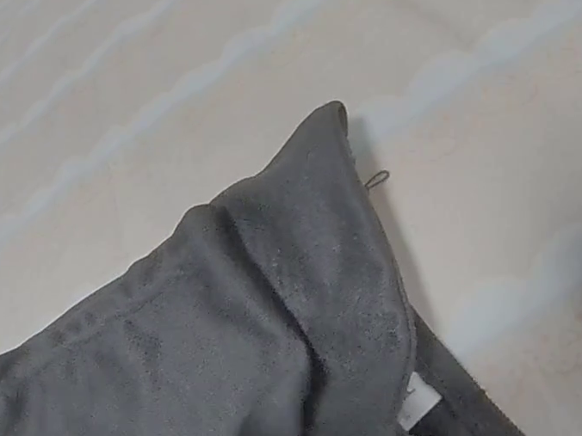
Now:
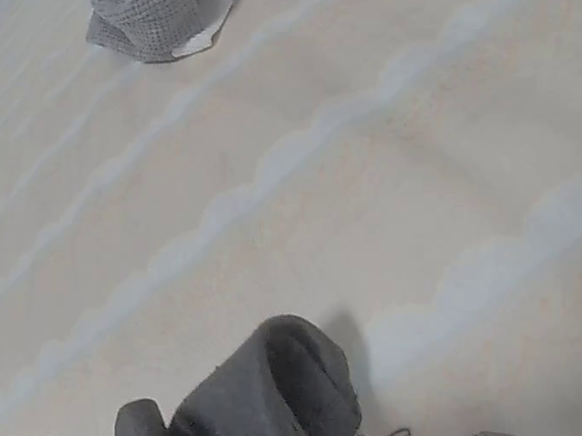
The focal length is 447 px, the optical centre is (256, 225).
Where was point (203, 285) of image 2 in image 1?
[224, 94]
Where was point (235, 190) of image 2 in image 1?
[253, 29]
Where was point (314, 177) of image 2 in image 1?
[320, 19]
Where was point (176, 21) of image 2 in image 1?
out of view
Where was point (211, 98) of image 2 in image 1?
out of view
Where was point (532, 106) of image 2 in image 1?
out of view
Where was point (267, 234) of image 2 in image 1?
[280, 56]
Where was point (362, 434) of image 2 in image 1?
[361, 174]
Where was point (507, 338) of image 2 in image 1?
[459, 111]
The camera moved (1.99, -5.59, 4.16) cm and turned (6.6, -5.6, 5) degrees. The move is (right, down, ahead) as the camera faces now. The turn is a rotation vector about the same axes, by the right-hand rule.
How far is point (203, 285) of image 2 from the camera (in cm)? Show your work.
Same point in image 1: (224, 94)
Lens distortion: small
With the camera's turn undone = (224, 94) rotated by (-6.6, 5.6, -5) degrees = (259, 150)
Parallax in y = 150 - 285 = -135 px
Pixels from centre = 150 - 225 = -75 px
Depth = (focal length * move down - pixels from centre * move ahead) / parallax = (447 * (-5.59) - (-75) * 4.16) / (-135) = (-2498.73 - (-312)) / (-135) = -2186.73 / (-135) = 16.2 cm
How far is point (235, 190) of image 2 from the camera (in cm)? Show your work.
Same point in image 1: (253, 29)
Lens distortion: too large to triangulate
Estimated depth: about 16.8 cm
